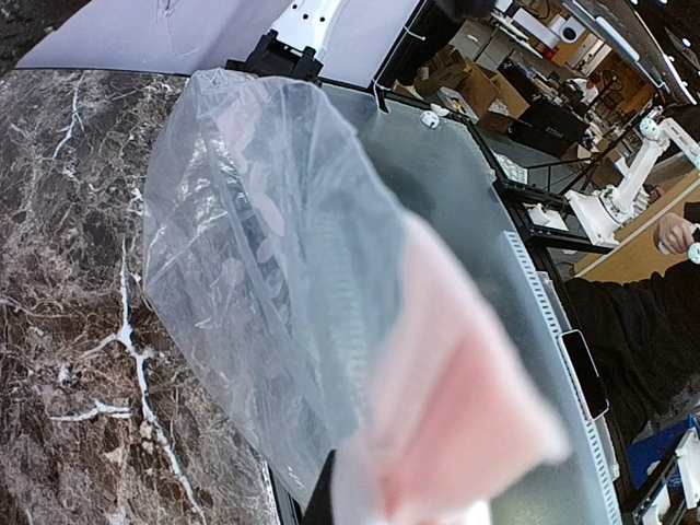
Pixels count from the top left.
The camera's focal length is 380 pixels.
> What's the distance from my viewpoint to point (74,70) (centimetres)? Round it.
42 centimeters from the camera.
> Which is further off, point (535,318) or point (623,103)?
Point (623,103) is further away.
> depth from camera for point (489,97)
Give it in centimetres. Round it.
I'd estimate 279 centimeters.
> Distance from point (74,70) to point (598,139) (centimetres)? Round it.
Approximately 478 centimeters.
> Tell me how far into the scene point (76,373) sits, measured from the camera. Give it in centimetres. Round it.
It's 25 centimeters away.
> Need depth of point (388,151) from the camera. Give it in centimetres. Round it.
Maybe 59 centimeters.
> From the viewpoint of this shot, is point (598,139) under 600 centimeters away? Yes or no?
Yes
